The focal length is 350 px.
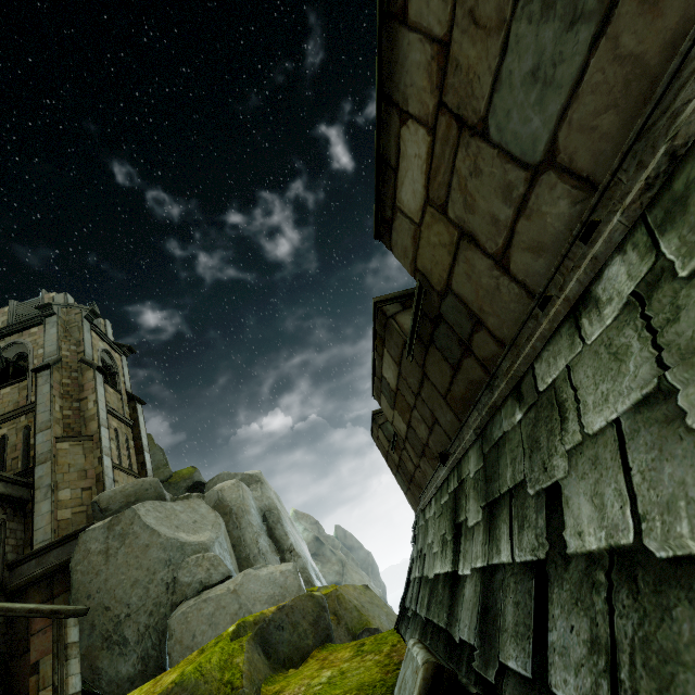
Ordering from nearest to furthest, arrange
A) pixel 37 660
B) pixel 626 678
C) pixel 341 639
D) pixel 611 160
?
pixel 626 678
pixel 611 160
pixel 37 660
pixel 341 639

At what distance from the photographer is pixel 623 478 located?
3.36 ft

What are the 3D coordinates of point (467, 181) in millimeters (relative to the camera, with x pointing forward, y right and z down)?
(2053, 709, -978)

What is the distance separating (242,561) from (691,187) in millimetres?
19393

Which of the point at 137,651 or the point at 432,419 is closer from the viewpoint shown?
the point at 432,419

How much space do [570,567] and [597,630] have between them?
233 mm

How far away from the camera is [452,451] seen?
12.7 feet

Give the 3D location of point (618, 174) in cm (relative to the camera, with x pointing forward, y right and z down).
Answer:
(128, 100, -64)

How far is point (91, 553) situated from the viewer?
40.8 ft

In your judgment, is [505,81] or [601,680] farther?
[505,81]

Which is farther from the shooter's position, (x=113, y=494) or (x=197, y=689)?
(x=113, y=494)

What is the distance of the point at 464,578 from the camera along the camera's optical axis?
2.59 meters

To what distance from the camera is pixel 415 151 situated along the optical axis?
2375mm

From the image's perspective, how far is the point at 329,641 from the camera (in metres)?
7.26

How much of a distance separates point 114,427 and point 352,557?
59.5 meters

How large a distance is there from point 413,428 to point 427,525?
132cm

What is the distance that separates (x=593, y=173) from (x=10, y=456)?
2284 centimetres

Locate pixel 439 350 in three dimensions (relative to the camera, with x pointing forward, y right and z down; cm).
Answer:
(326, 86, 3)

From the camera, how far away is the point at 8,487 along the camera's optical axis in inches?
556

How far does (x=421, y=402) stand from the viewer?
167 inches

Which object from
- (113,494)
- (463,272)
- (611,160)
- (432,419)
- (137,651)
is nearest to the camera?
(611,160)

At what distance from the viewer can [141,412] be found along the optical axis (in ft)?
75.5

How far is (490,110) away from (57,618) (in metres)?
14.7
